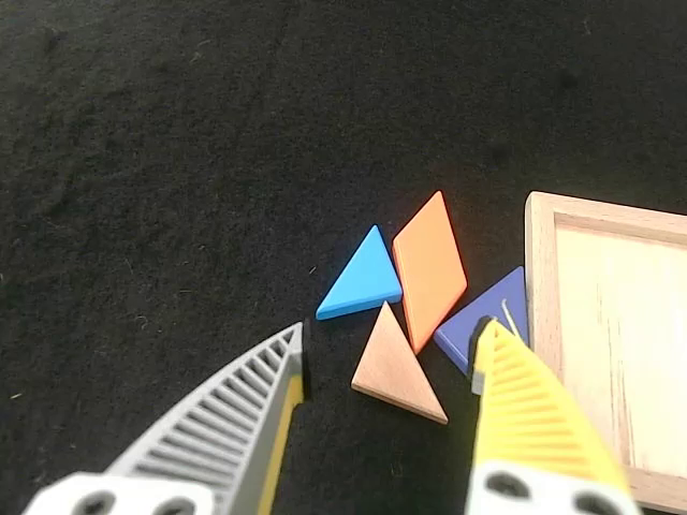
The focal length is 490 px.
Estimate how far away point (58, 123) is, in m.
0.236
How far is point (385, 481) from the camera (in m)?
0.162
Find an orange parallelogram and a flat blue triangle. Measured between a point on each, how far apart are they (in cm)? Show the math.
Orange parallelogram: at (429, 267), depth ~ 19.1 cm
Flat blue triangle: at (364, 281), depth ~ 18.7 cm
Difference in the image plane ~ 2.6 cm
Depth difference = 19.1 - 18.7 = 0.4 cm
Straight-line distance = sqrt(difference in the image plane**2 + depth difference**2) = sqrt(2.6**2 + 0.4**2) = 2.6 cm
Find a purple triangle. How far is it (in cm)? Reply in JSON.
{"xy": [483, 304], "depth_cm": 18.5}
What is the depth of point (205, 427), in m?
0.089
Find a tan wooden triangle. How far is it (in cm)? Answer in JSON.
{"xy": [395, 368], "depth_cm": 17.2}
